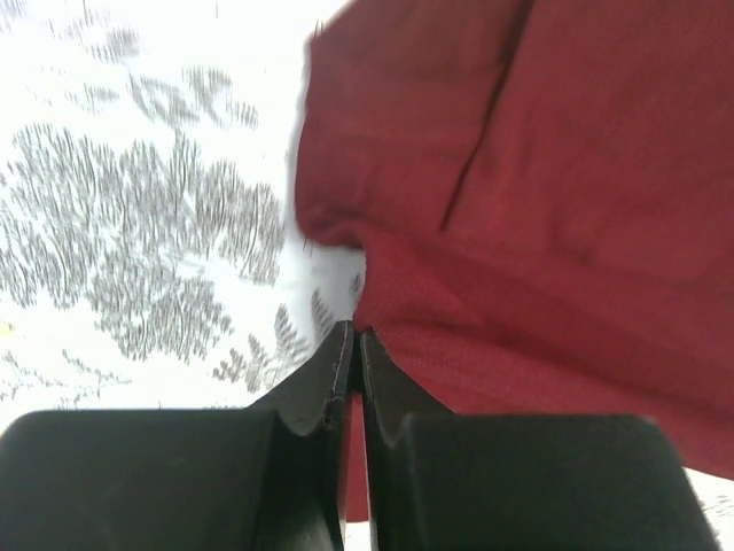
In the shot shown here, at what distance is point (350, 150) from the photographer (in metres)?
0.17

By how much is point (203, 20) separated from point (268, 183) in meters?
0.06

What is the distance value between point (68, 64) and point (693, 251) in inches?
10.56

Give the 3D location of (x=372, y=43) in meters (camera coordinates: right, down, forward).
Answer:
(0.005, -0.084, 0.160)

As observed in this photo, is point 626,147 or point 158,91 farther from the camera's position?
point 626,147

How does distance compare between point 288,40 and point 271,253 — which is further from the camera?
point 271,253

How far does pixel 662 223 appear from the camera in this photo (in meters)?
0.20

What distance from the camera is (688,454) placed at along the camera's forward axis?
10.29 inches

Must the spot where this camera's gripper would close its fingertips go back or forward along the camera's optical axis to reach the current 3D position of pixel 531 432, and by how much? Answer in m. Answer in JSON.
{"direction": "back", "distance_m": 0.117}

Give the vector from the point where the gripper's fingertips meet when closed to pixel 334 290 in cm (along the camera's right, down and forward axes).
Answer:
(-0.9, -1.3, 5.6)

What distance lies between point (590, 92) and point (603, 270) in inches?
3.17

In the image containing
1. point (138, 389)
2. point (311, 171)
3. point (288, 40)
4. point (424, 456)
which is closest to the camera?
point (424, 456)

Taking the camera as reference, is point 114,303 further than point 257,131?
Yes

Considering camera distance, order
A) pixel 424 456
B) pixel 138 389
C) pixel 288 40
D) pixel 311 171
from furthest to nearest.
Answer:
pixel 138 389
pixel 311 171
pixel 288 40
pixel 424 456

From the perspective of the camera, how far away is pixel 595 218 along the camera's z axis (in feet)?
0.65

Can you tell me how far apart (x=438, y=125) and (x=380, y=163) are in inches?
1.05

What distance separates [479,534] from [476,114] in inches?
6.70

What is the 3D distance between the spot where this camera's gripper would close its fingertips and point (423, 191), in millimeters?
70

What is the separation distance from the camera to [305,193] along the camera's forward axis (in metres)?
0.18

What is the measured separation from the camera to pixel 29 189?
0.17 m

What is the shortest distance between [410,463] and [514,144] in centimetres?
17.1

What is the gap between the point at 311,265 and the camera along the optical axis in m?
0.20

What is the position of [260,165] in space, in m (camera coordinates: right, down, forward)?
(-0.038, -0.044, 0.176)

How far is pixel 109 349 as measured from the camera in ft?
0.67

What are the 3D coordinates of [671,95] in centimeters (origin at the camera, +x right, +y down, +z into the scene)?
(12.6, -7.4, 17.9)

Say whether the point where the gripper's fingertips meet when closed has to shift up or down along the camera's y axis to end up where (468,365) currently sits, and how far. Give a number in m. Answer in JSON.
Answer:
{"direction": "down", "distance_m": 0.023}

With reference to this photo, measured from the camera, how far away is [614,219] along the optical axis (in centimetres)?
19.8
